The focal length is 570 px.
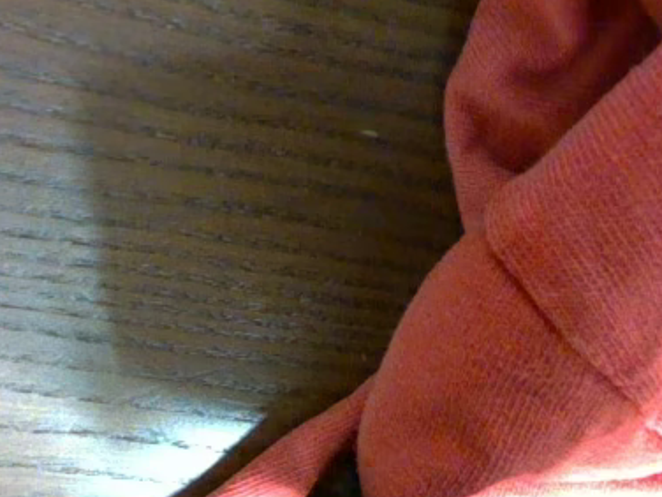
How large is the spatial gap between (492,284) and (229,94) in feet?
0.150

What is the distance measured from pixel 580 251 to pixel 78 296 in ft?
0.242

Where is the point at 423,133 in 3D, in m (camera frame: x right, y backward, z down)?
(0.014, -0.086, -0.017)

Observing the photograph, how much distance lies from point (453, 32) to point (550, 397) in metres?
0.054

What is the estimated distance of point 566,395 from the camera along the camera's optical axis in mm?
78

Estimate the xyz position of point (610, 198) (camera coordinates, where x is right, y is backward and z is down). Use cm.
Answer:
(3.7, -7.4, -0.7)

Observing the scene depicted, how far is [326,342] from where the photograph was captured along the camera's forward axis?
95mm

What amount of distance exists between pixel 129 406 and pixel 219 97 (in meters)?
0.052

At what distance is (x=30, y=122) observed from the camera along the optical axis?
0.082m

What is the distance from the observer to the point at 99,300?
9.0cm

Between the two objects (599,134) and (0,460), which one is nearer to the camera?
(599,134)

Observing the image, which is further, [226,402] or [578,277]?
[226,402]

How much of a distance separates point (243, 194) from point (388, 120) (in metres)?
0.024

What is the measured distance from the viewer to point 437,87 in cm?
8.4

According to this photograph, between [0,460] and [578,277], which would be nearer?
[578,277]

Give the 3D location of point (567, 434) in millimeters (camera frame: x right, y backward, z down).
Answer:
(35, -80, 27)

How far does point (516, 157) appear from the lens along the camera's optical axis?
0.084 meters

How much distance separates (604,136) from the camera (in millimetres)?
74

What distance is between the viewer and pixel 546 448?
8.0 centimetres

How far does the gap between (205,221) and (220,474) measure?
4.6cm

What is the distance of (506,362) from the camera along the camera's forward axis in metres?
0.079
